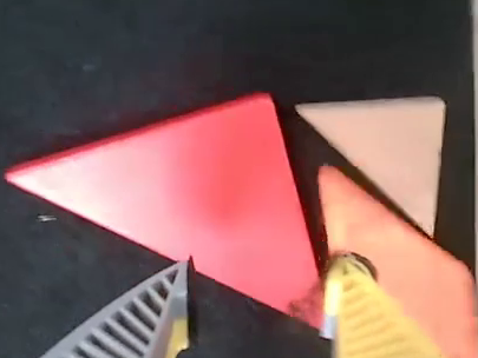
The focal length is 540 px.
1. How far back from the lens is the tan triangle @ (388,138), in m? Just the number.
0.136
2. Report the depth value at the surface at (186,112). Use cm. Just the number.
13.5
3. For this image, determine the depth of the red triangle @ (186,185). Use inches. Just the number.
5.1
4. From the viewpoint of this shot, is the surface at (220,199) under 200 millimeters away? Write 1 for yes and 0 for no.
1
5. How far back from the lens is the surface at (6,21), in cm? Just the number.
12.5
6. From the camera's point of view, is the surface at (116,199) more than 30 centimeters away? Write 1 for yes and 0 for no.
0
